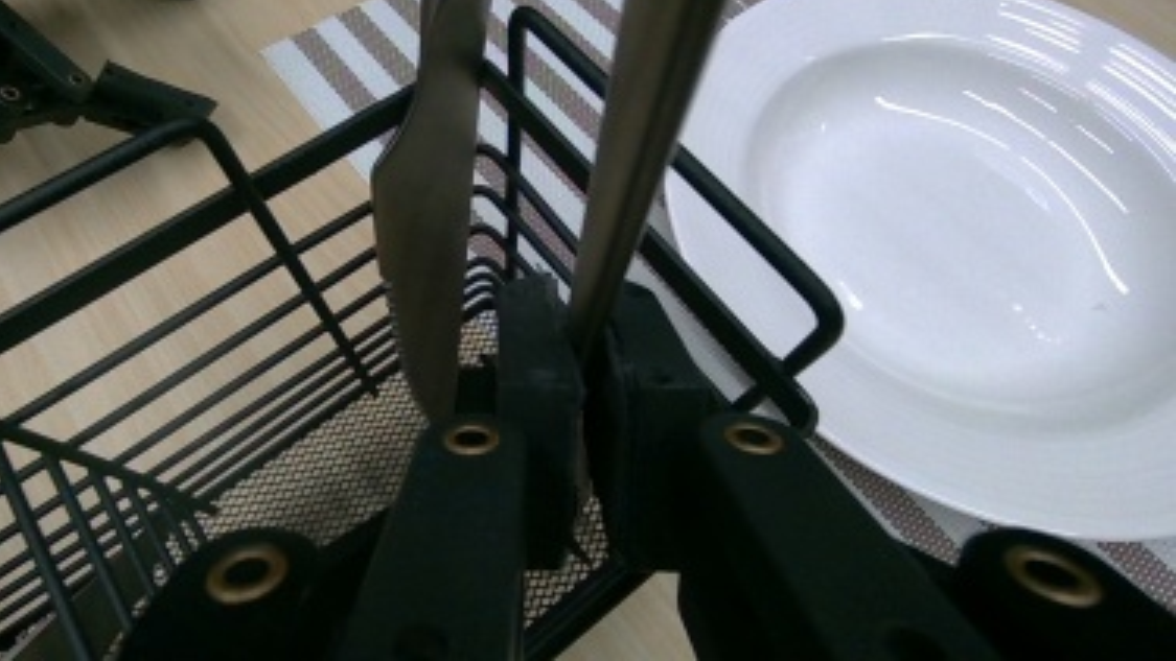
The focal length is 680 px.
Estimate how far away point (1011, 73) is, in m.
0.259
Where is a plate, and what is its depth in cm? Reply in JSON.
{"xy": [932, 120], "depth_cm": 26.6}
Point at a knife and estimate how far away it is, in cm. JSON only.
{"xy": [424, 167], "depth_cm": 12.2}
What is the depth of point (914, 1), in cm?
26.4
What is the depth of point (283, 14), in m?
0.301
